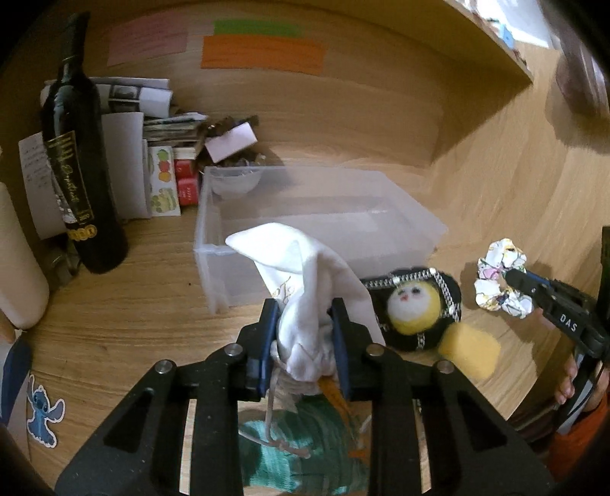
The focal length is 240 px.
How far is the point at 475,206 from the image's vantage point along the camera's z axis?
0.387m

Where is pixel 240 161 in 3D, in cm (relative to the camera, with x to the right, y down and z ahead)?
(-9.5, -12.7, 32.3)

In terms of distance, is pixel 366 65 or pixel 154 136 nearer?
pixel 154 136

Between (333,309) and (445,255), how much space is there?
0.295m

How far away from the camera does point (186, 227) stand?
0.284 m

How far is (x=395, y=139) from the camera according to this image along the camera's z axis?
1.441 ft

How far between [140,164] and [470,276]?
1.559 ft

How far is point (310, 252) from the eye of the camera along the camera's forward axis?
11.5cm

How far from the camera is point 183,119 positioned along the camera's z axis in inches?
9.08

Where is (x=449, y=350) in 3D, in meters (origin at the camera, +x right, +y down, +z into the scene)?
(0.119, 0.085, 0.152)

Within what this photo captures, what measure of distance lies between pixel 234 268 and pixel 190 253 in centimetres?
11.6

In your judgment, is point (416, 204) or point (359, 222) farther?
point (359, 222)

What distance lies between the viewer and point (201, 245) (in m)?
0.148

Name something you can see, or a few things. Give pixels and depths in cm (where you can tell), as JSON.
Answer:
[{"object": "cream cylinder", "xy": [19, 260]}, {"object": "yellow sponge", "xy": [469, 349], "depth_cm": 14.3}, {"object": "yellow plush ball", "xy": [414, 305], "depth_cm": 17.0}, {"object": "white drawstring pouch", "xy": [305, 275], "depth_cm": 11.0}, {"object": "clear plastic bin", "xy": [317, 214]}, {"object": "dark wine bottle", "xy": [80, 160]}]

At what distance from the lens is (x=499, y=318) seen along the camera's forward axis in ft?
0.737

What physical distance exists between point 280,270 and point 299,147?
1.119 ft

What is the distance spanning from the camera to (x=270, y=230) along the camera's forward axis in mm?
128

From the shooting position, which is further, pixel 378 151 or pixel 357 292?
pixel 378 151
